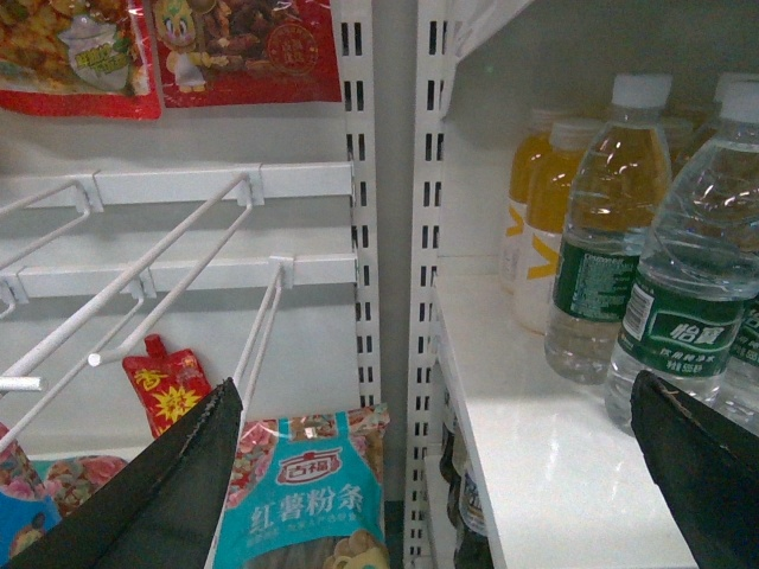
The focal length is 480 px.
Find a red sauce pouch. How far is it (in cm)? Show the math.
Pixel: (170, 382)
Edges: (137, 393), (199, 362)
Size in the image = sqrt((199 - 137)**2 + (393 - 362)**2) = 69 px
Real size ~ 8.5 cm
Distance = focal length * real size / size in the image = 480 * 8.5 / 69 = 59.1 cm
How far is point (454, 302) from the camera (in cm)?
49.7
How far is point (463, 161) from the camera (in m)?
0.488
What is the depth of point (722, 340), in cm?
27.9
